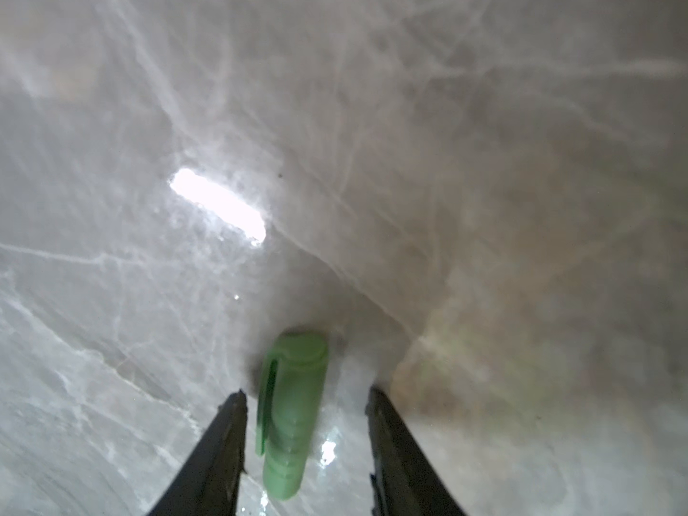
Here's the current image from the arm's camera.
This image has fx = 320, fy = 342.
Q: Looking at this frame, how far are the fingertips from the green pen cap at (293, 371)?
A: The distance from the fingertips to the green pen cap at (293, 371) is 2.0 cm.
